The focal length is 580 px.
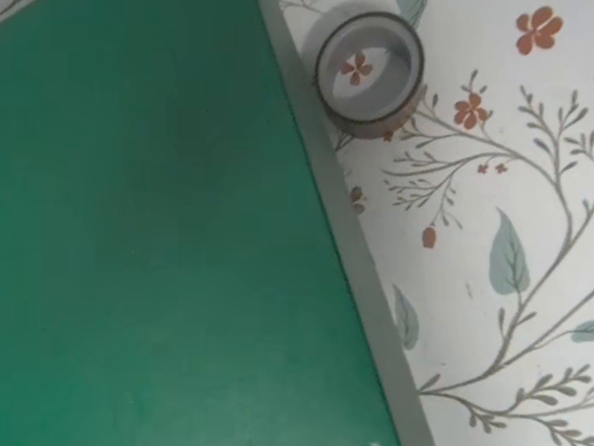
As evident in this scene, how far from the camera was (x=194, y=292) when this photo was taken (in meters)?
0.17

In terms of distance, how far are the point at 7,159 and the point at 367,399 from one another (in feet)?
0.45

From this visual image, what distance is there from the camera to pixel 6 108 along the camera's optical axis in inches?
7.44

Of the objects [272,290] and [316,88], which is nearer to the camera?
[272,290]

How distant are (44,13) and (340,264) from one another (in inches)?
4.95

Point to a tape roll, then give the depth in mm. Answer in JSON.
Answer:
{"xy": [370, 68], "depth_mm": 274}

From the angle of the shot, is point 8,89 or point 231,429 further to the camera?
point 8,89

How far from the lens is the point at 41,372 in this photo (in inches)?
6.95

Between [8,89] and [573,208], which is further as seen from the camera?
[573,208]

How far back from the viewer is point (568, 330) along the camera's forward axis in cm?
25.5

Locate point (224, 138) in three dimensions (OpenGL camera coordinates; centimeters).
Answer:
(-2.3, 2.3, -17.7)

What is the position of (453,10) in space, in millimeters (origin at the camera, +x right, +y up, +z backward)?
(62, 82, -274)

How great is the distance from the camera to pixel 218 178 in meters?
0.18

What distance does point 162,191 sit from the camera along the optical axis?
0.585 ft

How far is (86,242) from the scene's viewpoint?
180mm

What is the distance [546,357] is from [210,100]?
6.67 inches

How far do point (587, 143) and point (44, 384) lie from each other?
0.736 feet

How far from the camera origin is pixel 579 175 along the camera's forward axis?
260 millimetres
